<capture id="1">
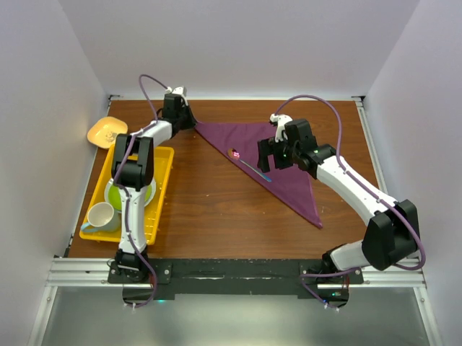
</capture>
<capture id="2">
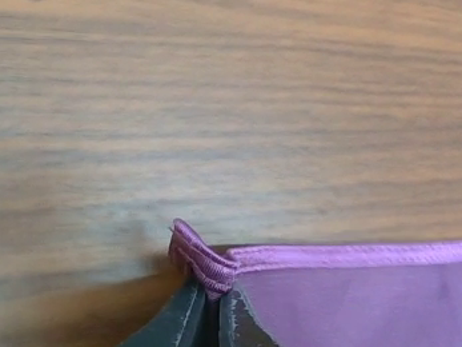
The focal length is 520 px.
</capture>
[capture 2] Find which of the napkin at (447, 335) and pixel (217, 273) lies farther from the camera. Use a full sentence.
Between the napkin at (447, 335) and pixel (217, 273), the greater distance from the camera belongs to the napkin at (447, 335).
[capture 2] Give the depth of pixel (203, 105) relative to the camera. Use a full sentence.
Looking through the camera, pixel (203, 105) is about 169 millimeters away.
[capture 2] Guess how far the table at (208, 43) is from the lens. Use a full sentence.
The distance between the lens and the table at (208, 43) is 172 millimeters.
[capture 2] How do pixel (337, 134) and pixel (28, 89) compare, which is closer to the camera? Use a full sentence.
Comparing pixel (337, 134) with pixel (28, 89), the nearer to the camera is pixel (28, 89).
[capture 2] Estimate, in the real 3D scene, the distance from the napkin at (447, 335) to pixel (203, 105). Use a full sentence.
The real-world distance between the napkin at (447, 335) and pixel (203, 105) is approximately 127 millimeters.
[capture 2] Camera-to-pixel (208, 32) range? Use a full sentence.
Looking through the camera, pixel (208, 32) is about 172 millimeters away.
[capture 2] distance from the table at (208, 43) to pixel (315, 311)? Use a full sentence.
The actual distance between the table at (208, 43) and pixel (315, 311) is close to 96 millimeters.
